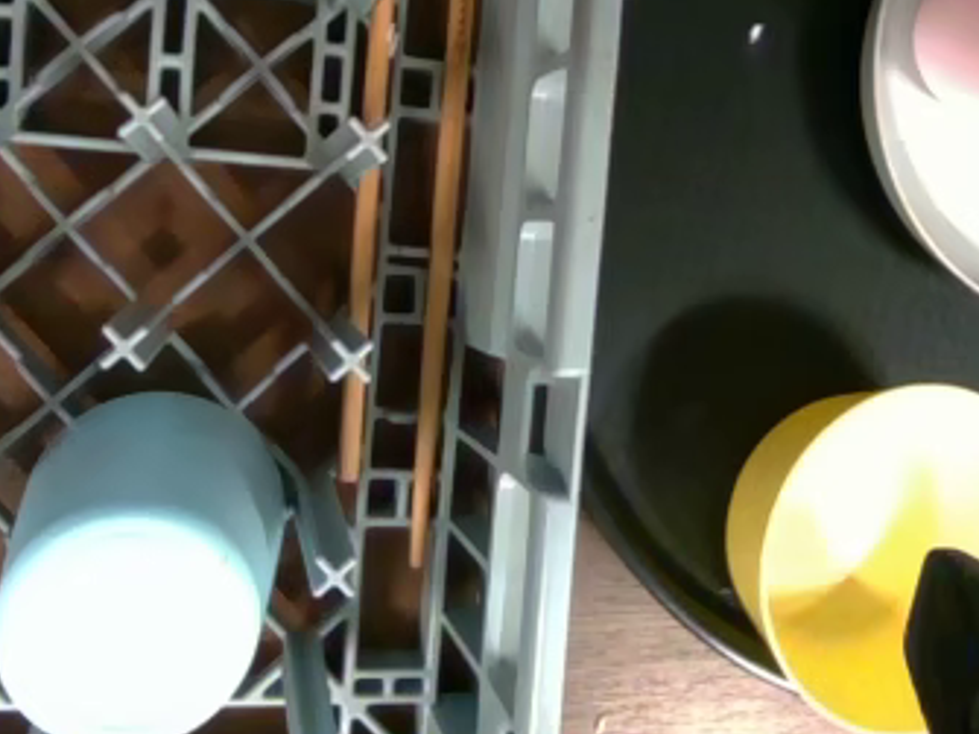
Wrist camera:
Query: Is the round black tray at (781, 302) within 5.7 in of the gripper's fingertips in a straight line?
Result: Nope
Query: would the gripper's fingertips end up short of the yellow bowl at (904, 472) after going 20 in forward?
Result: Nope
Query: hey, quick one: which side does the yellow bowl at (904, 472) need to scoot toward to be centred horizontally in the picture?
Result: Left
